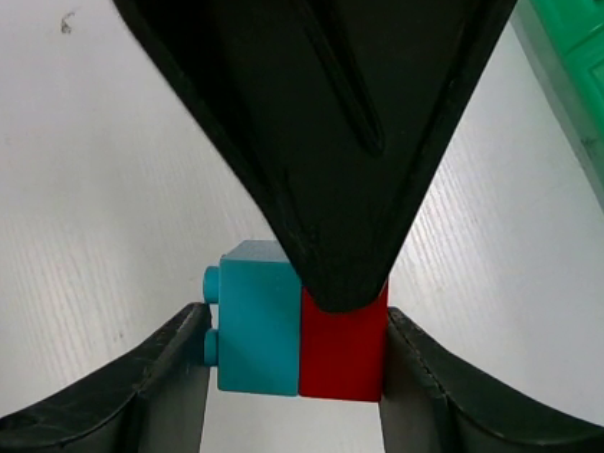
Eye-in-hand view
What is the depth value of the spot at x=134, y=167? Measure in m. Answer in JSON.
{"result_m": 0.362}

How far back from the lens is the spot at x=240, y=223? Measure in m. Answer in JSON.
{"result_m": 0.354}

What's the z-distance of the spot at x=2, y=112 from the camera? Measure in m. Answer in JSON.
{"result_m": 0.371}

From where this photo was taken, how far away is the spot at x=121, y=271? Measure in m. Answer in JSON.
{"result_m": 0.348}

